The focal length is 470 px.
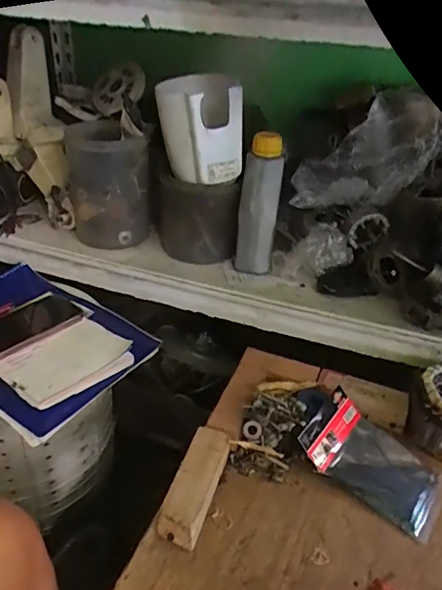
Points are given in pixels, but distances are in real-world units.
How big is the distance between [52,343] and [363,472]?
1.440ft

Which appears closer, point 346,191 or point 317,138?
point 346,191

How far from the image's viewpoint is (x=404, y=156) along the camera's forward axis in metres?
0.665

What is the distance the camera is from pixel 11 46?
81.1 centimetres

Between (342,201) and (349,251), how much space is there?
8.5cm

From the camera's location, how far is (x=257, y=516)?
49.8 cm

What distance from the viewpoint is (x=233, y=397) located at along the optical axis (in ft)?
1.967

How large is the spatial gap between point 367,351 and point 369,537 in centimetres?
24.5

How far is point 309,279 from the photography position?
726 millimetres

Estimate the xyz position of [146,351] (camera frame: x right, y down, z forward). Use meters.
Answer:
(-0.106, 0.080, 0.677)

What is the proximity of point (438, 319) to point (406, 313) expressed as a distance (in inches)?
1.59

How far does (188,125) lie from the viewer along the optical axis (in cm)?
64.4

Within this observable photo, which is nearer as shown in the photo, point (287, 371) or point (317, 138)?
point (287, 371)

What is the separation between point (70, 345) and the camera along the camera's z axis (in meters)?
0.649

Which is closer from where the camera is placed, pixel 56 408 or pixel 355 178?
pixel 56 408

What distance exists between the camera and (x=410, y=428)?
58.0 centimetres

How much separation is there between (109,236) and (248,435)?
0.399m

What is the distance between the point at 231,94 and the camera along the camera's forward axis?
2.093 ft

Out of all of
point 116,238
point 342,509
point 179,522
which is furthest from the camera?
point 116,238

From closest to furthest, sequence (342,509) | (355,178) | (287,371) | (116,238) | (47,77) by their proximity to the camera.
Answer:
1. (342,509)
2. (287,371)
3. (355,178)
4. (116,238)
5. (47,77)

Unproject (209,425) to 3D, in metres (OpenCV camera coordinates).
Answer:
(-0.013, 0.153, 0.554)

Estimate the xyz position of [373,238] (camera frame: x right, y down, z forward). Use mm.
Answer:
(234, -87, 723)

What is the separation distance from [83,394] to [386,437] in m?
0.383
